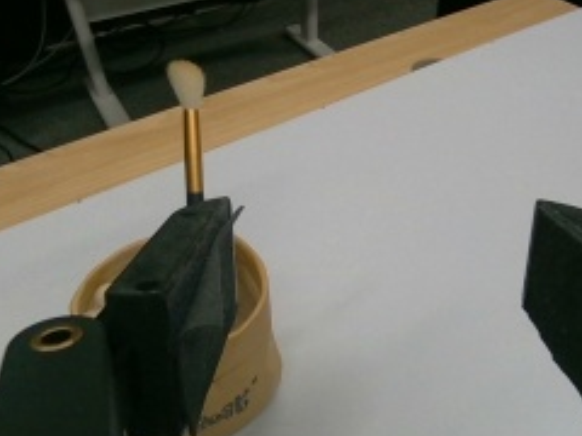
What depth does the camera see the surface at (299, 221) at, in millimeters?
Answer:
342 mm.
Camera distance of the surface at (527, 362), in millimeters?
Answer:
265 mm.
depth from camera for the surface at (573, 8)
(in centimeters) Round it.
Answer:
60 cm.
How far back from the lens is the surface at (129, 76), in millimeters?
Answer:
1748 mm.
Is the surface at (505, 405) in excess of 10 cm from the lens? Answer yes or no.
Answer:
Yes.
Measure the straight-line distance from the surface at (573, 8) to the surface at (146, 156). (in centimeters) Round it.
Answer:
52 cm.
